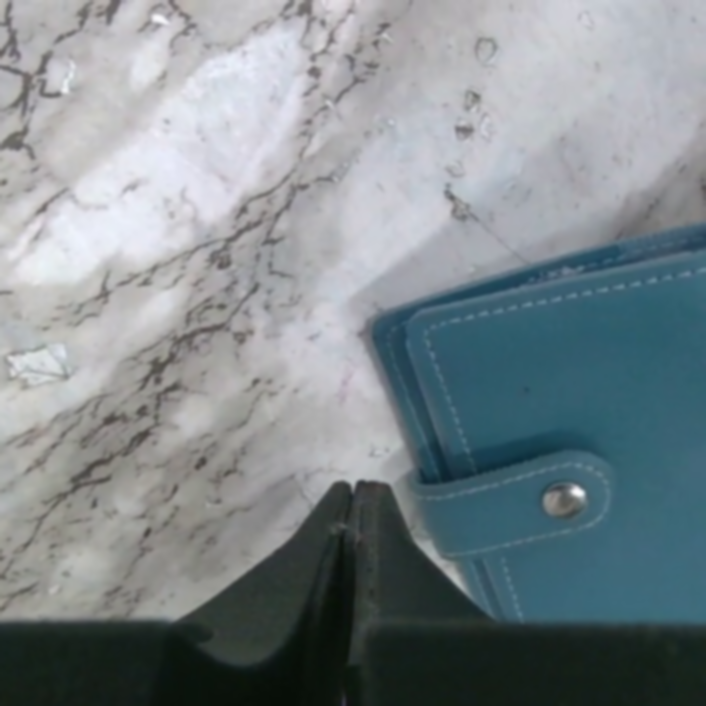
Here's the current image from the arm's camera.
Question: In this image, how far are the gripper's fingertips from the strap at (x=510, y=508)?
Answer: 1.5 inches

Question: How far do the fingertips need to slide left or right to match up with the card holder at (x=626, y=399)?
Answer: Right by 2.2 inches

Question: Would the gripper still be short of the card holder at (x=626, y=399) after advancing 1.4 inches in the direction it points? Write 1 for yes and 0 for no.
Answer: 0

